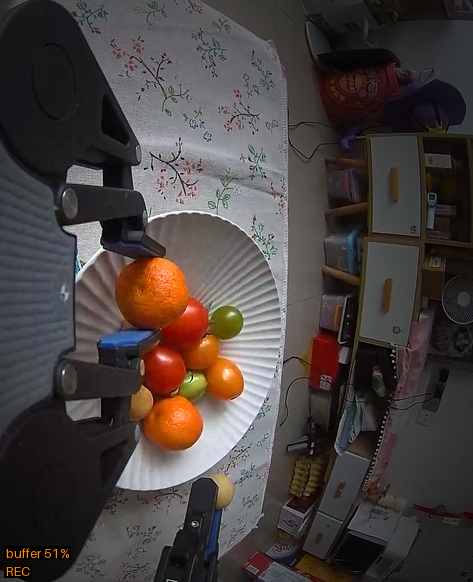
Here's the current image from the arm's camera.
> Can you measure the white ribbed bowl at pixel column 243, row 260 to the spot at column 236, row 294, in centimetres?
Roughly 3.0 cm.
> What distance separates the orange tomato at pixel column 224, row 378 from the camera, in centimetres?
About 23.0 cm.
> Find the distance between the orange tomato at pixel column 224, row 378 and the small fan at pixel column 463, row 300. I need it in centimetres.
I get 105.8 cm.
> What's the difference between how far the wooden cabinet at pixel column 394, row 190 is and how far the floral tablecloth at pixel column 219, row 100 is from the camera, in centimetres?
The gap is 64.1 cm.
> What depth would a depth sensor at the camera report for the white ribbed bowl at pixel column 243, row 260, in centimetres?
The white ribbed bowl at pixel column 243, row 260 sits about 23.7 cm away.
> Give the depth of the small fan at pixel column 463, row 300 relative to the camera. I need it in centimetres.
Somewhere near 86.5 cm.
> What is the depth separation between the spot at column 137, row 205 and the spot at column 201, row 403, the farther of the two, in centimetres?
It's 15.1 cm deeper.
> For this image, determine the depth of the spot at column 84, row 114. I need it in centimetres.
I'd say 5.6 cm.
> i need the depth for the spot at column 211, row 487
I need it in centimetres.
About 16.0 cm from the camera.
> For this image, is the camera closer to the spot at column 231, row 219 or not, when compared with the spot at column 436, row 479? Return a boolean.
True
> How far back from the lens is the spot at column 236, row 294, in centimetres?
Roughly 25.0 cm.
